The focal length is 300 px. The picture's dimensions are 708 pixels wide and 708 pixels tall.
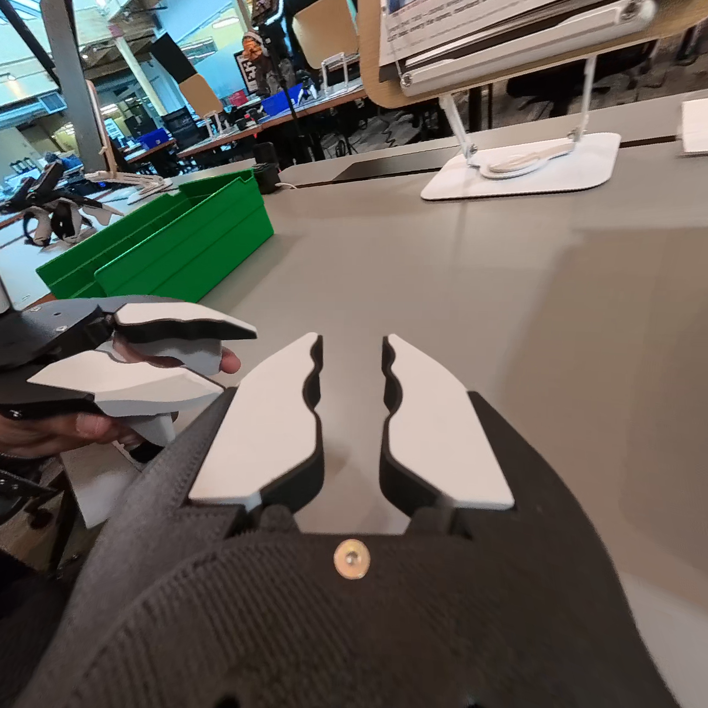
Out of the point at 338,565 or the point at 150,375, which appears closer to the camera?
the point at 338,565

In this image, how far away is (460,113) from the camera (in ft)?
10.971

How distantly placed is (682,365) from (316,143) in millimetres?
2707

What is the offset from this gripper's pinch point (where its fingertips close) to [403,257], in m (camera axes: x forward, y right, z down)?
(0.206, 0.059, -0.107)

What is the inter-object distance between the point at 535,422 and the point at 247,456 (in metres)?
0.176

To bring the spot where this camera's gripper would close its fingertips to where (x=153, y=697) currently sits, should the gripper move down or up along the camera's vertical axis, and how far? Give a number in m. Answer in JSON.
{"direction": "down", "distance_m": 0.050}

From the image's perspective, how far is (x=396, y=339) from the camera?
0.123 m

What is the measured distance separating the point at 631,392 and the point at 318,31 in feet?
7.402

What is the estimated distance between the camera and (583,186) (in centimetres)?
33.5

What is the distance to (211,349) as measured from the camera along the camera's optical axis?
21.3cm

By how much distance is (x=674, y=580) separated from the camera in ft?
0.404

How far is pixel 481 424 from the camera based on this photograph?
0.273 ft

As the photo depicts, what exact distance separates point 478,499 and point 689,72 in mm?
3919

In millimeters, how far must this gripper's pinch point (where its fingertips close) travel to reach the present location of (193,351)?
133

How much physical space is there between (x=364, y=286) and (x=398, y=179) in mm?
319

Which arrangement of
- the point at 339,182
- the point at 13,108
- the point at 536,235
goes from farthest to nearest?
1. the point at 13,108
2. the point at 339,182
3. the point at 536,235

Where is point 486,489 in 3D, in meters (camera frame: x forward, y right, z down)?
(0.066, 0.030, 0.030)

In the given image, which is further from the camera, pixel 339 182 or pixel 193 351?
pixel 339 182

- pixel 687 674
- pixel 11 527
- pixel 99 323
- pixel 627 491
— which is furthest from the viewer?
pixel 11 527

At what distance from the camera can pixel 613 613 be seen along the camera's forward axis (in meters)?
0.048

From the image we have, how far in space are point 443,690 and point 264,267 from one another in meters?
0.469

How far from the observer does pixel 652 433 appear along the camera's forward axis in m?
0.160

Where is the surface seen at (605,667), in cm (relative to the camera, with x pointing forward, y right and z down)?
(4.0, 3.4, 4.2)

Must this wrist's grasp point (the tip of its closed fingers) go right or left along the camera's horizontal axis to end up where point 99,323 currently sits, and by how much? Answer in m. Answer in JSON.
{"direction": "left", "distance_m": 0.158}

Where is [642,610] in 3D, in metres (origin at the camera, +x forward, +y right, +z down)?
(0.120, 0.117, 0.104)

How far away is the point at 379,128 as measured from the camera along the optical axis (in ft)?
13.219

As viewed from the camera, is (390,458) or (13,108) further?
(13,108)
